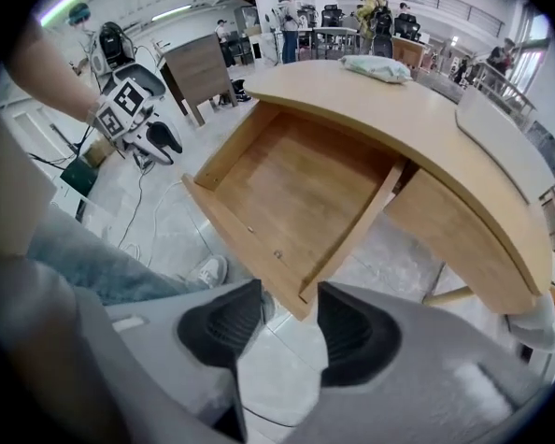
Give the pixel coordinates of any drawer. Answer: (293, 196)
